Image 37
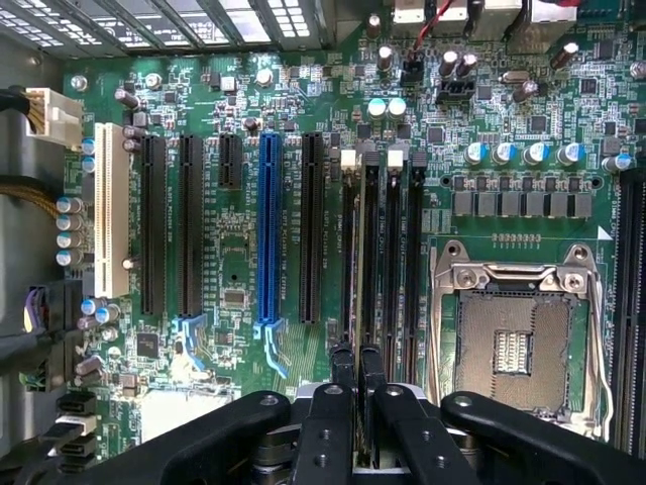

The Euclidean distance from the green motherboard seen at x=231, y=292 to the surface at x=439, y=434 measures 139 mm.
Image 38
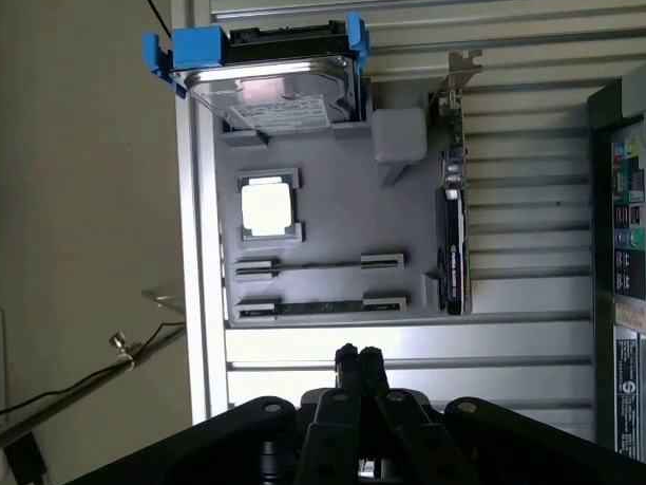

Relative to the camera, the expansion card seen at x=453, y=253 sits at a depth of 285 mm.
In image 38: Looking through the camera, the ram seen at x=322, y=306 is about 362 mm away.
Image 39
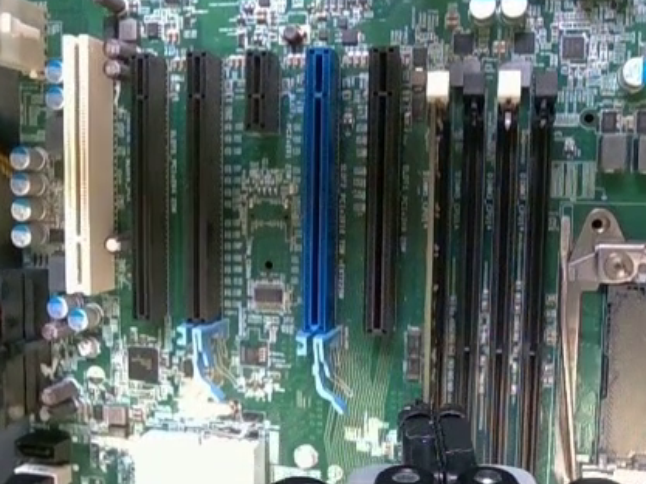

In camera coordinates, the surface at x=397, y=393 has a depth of 201 mm.
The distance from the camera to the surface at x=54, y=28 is 228 mm.
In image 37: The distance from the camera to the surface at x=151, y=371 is 210 mm.
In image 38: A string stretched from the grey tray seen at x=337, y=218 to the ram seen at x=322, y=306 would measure 77 mm.
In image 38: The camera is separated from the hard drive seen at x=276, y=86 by 240 mm.
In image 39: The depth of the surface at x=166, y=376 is 224 mm.
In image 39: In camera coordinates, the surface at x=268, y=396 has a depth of 213 mm.
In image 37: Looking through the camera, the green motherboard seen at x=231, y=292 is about 202 mm away.
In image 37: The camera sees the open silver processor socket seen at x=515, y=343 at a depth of 184 mm.
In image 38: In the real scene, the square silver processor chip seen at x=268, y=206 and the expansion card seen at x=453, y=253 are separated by 157 mm, point to point.
